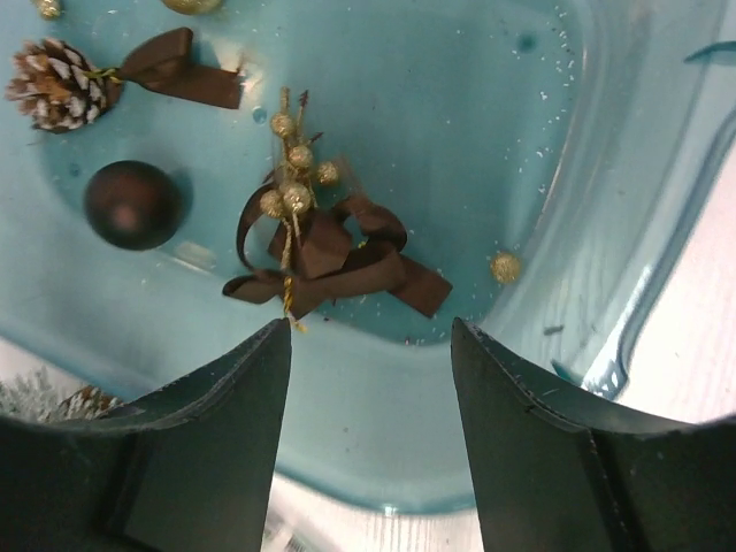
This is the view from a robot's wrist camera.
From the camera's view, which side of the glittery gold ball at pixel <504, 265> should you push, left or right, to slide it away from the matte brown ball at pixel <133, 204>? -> left
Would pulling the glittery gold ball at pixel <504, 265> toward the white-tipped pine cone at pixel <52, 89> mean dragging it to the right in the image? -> no
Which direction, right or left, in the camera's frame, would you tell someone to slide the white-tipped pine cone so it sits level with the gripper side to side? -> right
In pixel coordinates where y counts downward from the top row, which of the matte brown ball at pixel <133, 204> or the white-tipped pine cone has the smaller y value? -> the white-tipped pine cone
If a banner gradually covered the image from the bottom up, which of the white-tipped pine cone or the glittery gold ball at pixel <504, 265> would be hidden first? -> the glittery gold ball
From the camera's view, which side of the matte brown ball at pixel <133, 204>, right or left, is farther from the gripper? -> left
